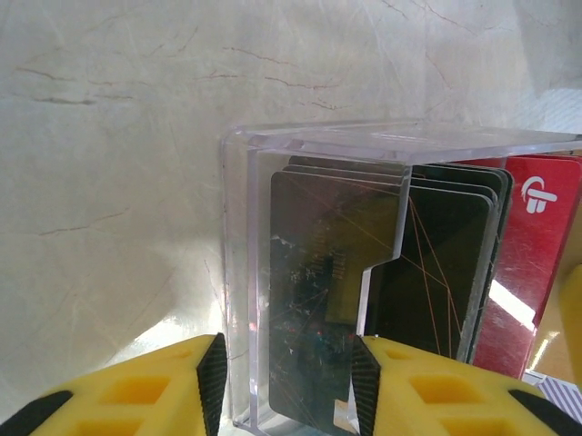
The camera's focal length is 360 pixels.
Q1. Alignment to the black VIP card seen at (332,222), two components please: lateral and vertical. Answer in centimetres. Answer in JSON. Use signs: + is right and down.
A1. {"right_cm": 1.2, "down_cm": -3.0}

Q2. Alignment to the red card seen at (546,191), two components please: lateral and vertical. Answer in centimetres. Answer in JSON. Positive means right and down.
A2. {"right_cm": 7.2, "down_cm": -3.6}

Q3. 4 cm forward along the gripper axis — would that still leave it short of the black VIP card seen at (332,222)? Answer in JSON.
A3. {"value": false}

